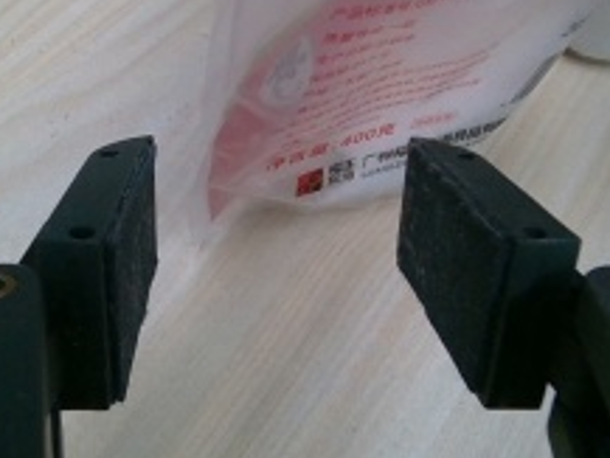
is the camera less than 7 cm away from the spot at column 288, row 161 No.
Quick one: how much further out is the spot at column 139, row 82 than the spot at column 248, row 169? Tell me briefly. Something like 4.2 cm.
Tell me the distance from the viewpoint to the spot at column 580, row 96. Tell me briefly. Roughly 23.2 cm from the viewpoint.
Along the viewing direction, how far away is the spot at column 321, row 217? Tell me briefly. The depth is 19.3 cm.
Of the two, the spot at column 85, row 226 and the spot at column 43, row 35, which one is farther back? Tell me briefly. the spot at column 43, row 35
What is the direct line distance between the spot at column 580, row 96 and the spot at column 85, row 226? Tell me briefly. Somewhere around 20.6 cm.
